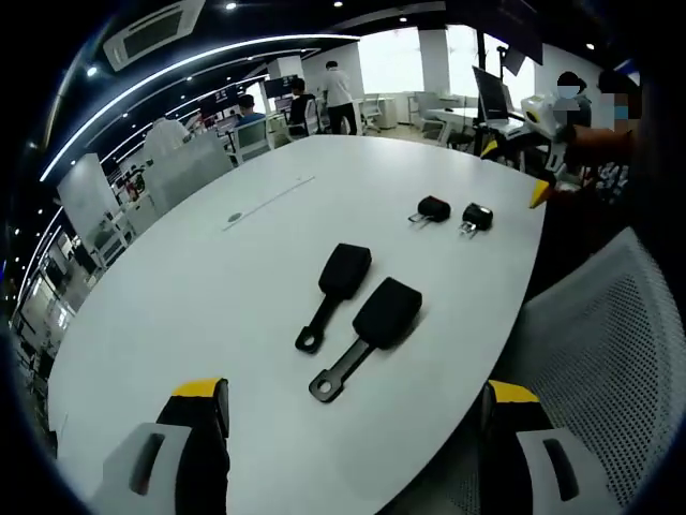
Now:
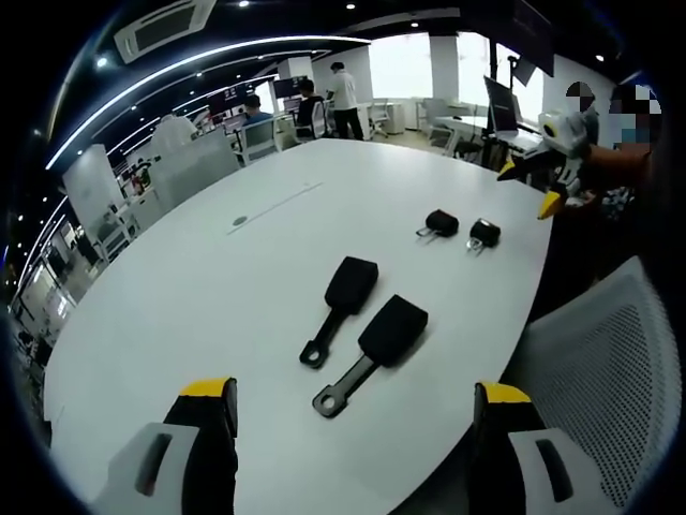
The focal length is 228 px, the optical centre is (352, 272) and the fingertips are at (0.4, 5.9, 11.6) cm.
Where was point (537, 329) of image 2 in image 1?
[534, 306]
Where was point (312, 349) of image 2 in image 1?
[307, 334]
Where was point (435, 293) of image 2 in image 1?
[429, 276]
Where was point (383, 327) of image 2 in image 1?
[377, 310]
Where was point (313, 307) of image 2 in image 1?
[307, 294]
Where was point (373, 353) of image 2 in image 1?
[368, 336]
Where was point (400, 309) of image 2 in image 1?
[393, 291]
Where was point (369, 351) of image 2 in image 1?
[364, 334]
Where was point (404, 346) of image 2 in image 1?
[399, 327]
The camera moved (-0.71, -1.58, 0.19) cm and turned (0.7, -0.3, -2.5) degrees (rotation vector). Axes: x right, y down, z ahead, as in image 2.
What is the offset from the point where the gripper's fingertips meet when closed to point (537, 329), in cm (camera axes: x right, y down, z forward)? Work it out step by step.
In image 1: (534, 306)
Lens distortion: too large to triangulate
Estimated depth ≈ 21.2 cm
Right of the camera ≈ 23.5 cm
Down from the camera ≈ 7.3 cm
From the fingertips = (right, down, depth) - fingertips = (23.5, 7.3, 21.2) - (0.4, 5.9, 11.6) = (23.1, 1.4, 9.6) cm
If I closed now, would that point be between the fingertips? no
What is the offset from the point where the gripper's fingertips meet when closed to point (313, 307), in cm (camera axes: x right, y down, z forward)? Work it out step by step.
In image 1: (307, 294)
Lens distortion: small
Without the rotation = (307, 294) rotated by (-0.7, 0.3, 2.5) degrees = (307, 295)
Disparity in y = 295 - 307 = -12 px
Pixels from centre = 295 - 272 = 23 px
Depth = (focal length × move down - pixels from centre × move ahead) / disparity = (228 × (-1.58) - 23 × 0.19) / (-12) = (-360.24 - 4.37) / (-12) = -364.61 / (-12) = 30.4 cm
Right of the camera = (x - centre x) × depth / focal length = (313 - 352) × 30.4 / 228 = -5.2 cm
Down from the camera = (y - centre y) × depth / focal length = (307 - 272) × 30.4 / 228 = 4.7 cm
From the fingertips = (right, down, depth) - fingertips = (-5.2, 4.7, 30.4) - (0.4, 5.9, 11.6) = (-5.6, -1.2, 18.8) cm
If I closed now, would that point be between the fingertips? no
